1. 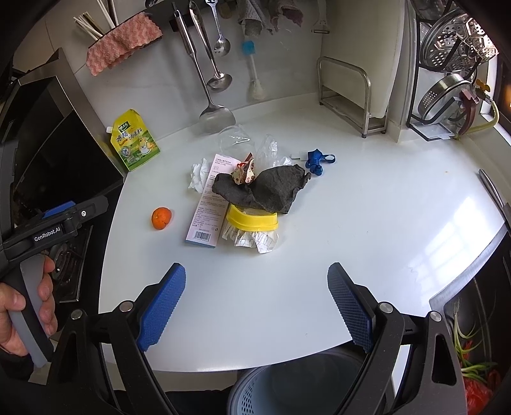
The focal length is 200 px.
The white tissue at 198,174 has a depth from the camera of 39 cm.
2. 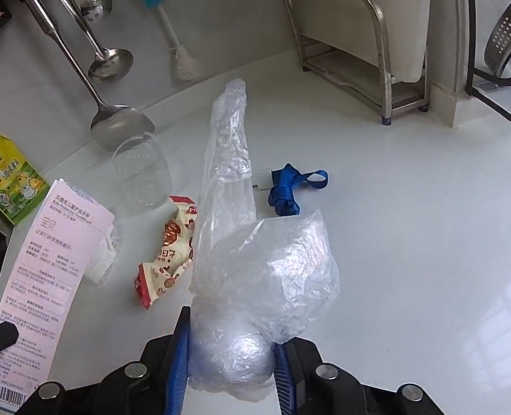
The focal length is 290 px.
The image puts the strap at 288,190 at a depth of 26 cm.
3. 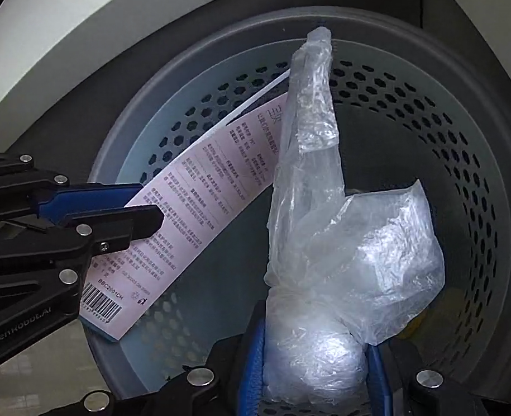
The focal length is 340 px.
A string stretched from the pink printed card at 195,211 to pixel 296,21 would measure 12 cm.
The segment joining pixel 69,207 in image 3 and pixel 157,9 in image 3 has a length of 11 cm.
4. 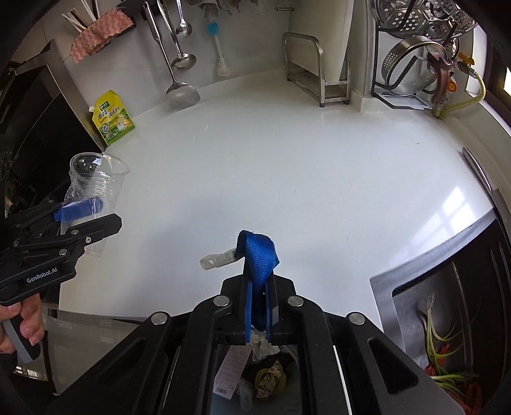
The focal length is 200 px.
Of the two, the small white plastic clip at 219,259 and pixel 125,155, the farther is pixel 125,155.
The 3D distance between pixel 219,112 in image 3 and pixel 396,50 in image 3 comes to 14 cm.
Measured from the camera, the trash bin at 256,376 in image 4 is 35 cm away.
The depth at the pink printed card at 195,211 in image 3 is 19 cm.
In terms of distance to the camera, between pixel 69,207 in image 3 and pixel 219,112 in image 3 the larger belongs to pixel 219,112 in image 3.
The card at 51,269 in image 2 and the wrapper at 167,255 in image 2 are 11 cm apart.
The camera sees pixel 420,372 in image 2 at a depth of 15 cm.
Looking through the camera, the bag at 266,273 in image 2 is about 9 cm away.
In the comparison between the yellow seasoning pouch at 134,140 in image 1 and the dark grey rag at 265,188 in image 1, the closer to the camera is the dark grey rag.
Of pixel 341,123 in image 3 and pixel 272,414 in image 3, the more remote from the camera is pixel 341,123 in image 3.
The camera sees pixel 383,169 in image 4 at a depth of 26 cm.
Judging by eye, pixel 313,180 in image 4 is 27 cm from the camera.
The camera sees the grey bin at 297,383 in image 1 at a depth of 34 cm.
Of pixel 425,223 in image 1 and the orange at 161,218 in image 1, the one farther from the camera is the orange at 161,218 in image 1.
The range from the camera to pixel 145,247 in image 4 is 26 cm.
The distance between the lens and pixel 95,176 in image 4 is 14 cm.
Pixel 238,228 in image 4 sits 25 cm from the camera.
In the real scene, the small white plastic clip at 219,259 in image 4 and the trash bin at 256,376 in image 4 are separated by 42 cm, point to point.
